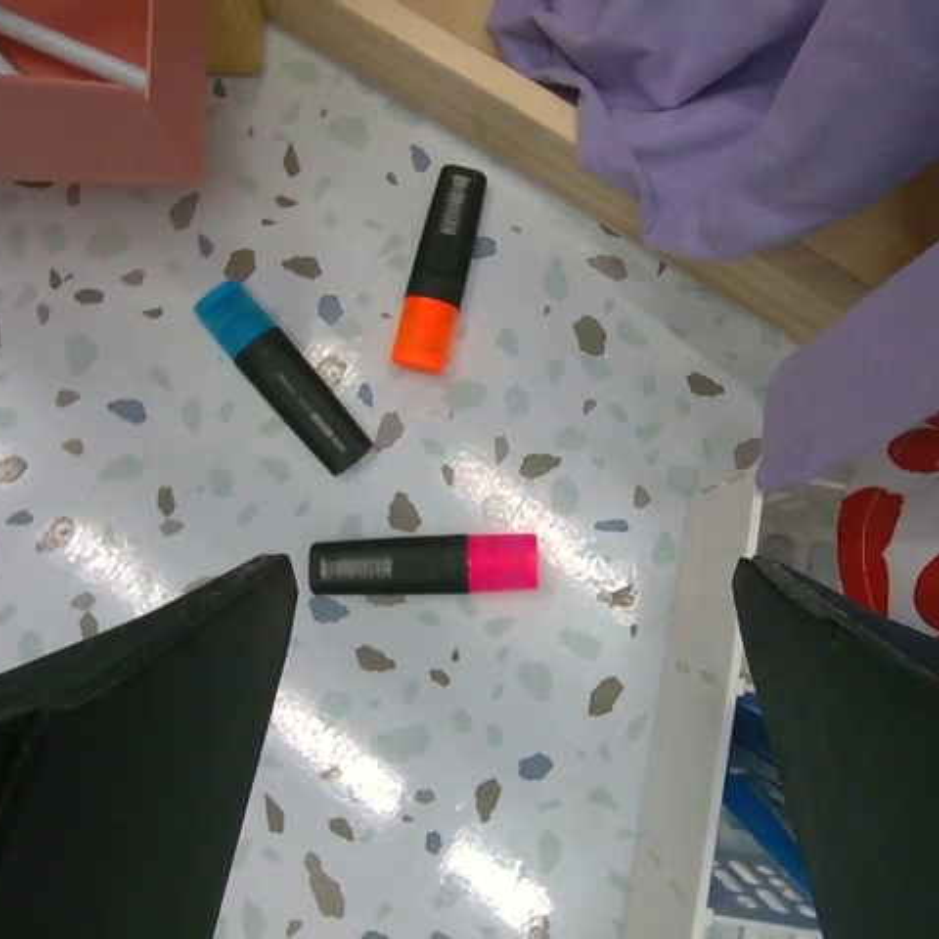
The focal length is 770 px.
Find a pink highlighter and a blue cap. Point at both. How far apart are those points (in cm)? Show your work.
Pink highlighter: at (435, 562), depth ≈ 35.0 cm
Blue cap: at (231, 313), depth ≈ 36.0 cm
Difference across the image ≈ 15.0 cm
Depth difference = 36.0 - 35.0 = 1.0 cm
Straight-line distance = √(difference across the image² + depth difference²) = √(15.0² + 1.0²) = 15.0 cm
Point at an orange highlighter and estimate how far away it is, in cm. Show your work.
Pixel: (445, 255)
Opposite edges: (417, 370), (463, 166)
Size in the image = √((463 - 417)² + (370 - 166)²) = 209 px
Physical size ≈ 10.6 cm
Distance = focal length × physical size / size in the image = 770 × 10.6 / 209 = 39.1 cm
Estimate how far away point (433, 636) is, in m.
0.362
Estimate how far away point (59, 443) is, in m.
0.362
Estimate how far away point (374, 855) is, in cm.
34.7
